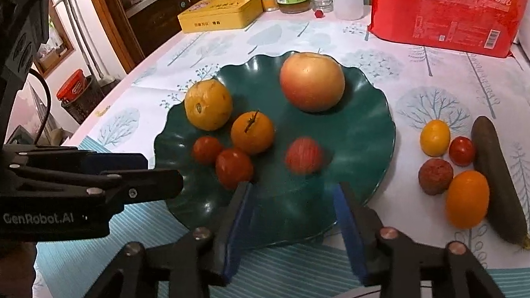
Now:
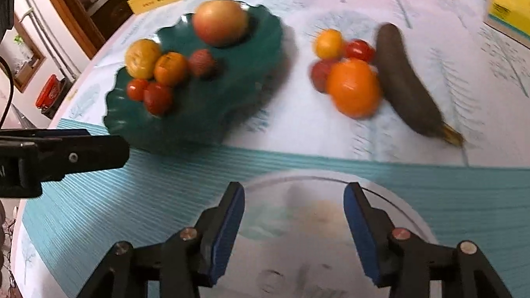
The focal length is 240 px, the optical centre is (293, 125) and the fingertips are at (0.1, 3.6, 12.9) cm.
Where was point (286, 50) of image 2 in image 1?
[393, 137]
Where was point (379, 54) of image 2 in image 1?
[484, 160]
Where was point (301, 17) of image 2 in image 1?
[394, 89]
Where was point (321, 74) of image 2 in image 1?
[435, 178]
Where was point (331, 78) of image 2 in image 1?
[454, 190]
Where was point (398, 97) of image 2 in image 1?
[494, 206]
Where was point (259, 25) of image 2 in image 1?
[354, 92]
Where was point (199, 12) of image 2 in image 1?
[291, 66]
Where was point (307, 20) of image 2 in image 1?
[401, 95]
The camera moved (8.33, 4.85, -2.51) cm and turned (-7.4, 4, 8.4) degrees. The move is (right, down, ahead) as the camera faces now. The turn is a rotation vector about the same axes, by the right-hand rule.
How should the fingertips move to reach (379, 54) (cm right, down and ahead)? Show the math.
Match in image 1: (484, 160)
Lens distortion: too large to triangulate
Depth ≈ 19.9 cm
Right of the camera ≈ 7.6 cm
Down from the camera ≈ -6.3 cm
Offset = (right, down, depth) − fingertips = (7.6, -6.3, 19.9) − (0.1, 3.6, 12.9) = (7.5, -9.9, 7.0) cm
Between the fingers? no
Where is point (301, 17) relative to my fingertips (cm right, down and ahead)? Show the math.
Match in image 1: (394, 89)
Lens distortion: too large to triangulate
Depth ≈ 30.1 cm
Right of the camera ≈ 1.1 cm
Down from the camera ≈ -14.5 cm
Offset = (right, down, depth) − fingertips = (1.1, -14.5, 30.1) − (0.1, 3.6, 12.9) = (1.0, -18.1, 17.2) cm
Between the fingers? no
